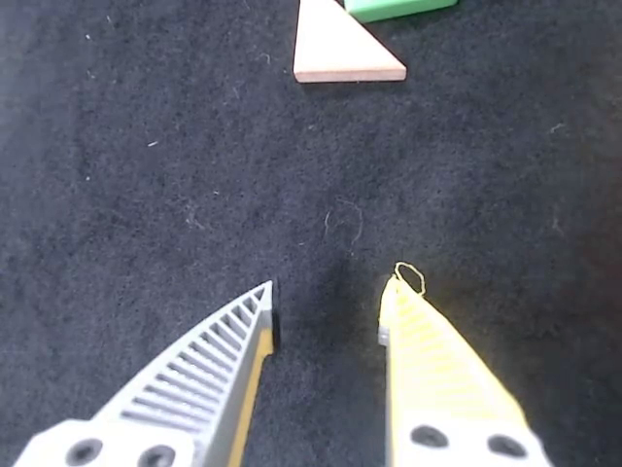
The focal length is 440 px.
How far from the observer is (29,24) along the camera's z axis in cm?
18.7

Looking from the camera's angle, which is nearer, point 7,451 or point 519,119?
point 519,119

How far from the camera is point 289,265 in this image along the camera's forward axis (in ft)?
0.497

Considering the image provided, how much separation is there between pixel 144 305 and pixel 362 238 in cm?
8.5

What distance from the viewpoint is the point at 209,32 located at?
0.166 m

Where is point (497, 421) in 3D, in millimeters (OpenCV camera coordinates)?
(32, 32, 75)

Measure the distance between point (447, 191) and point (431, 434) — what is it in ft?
0.282

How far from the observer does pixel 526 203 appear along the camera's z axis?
0.135 m

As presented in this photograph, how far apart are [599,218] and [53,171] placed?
19.6 cm

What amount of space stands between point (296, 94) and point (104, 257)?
0.095 meters

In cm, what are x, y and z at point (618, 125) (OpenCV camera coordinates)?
(9.1, -3.3, 13.0)

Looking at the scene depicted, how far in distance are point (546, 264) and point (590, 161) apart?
0.033 m

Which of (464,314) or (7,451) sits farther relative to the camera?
(7,451)

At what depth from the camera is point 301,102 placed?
0.509 feet

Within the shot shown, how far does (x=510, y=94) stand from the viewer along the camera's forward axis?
0.454ft

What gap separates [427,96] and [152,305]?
12.2 centimetres

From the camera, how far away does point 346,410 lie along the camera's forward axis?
0.470ft

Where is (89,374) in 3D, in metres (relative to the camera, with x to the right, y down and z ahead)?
(-0.084, 0.052, 0.167)

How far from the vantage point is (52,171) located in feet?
0.584

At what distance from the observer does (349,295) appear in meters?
0.146

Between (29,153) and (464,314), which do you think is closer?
(464,314)
